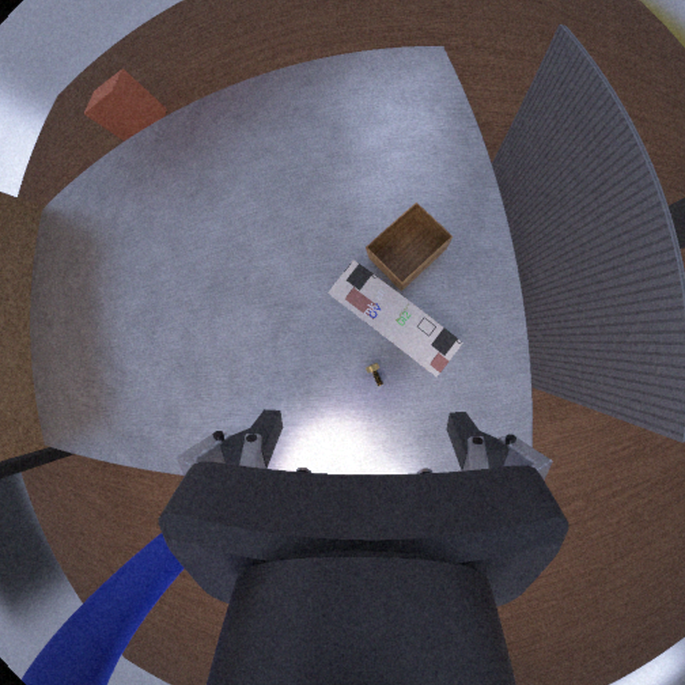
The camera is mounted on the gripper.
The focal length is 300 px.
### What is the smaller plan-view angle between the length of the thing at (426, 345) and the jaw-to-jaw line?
around 37 deg

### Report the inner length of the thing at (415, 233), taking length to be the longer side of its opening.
around 9.2 centimetres

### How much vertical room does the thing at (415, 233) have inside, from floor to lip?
around 5.7 centimetres

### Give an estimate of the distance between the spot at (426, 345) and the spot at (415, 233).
around 17.3 centimetres

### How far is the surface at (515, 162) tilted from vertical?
around 0 deg

